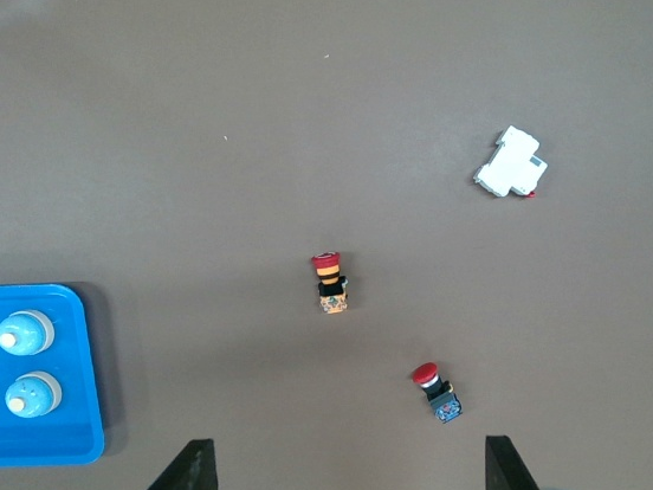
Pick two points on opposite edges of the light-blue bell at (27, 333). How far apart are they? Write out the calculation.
Physical span ≈ 6.0 cm
Edges: (27, 310), (27, 354)
Span in pixels = 354 − 310 = 44 px
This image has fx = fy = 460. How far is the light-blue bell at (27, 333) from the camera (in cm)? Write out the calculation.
Depth = focal length × physical span ÷ span in pixels = 460 × 6.0 ÷ 44 = 62.7 cm
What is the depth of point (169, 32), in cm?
57.8
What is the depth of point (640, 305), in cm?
62.1
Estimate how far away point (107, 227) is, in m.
0.625
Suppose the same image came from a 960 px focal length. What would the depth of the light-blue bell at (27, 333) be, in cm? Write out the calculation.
Depth = focal length × physical span ÷ span in pixels = 960 × 6.0 ÷ 44 = 130.9 cm
